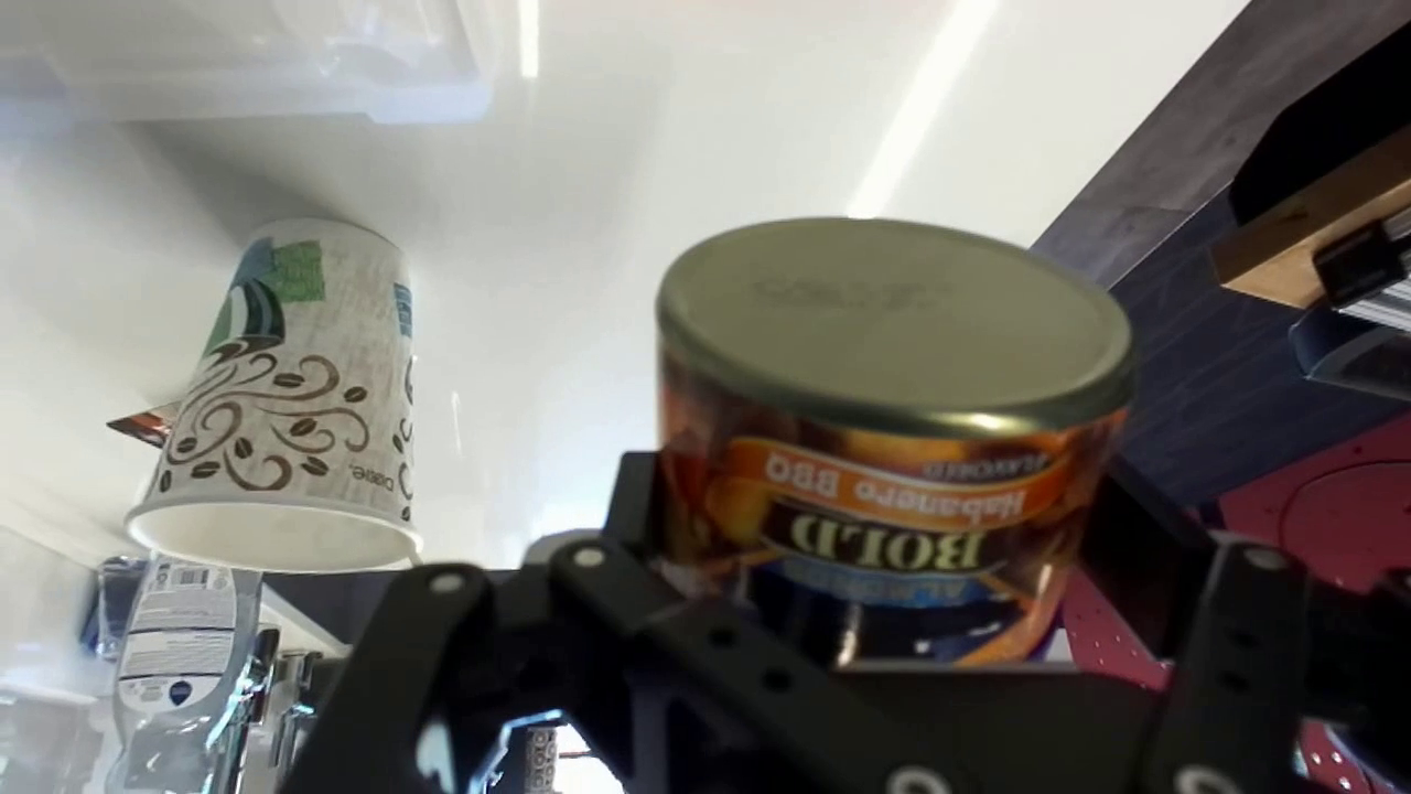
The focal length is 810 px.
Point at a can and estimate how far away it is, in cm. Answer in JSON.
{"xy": [898, 362], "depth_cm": 11.1}
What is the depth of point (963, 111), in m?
0.267
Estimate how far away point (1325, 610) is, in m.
0.112
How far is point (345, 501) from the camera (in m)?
0.251
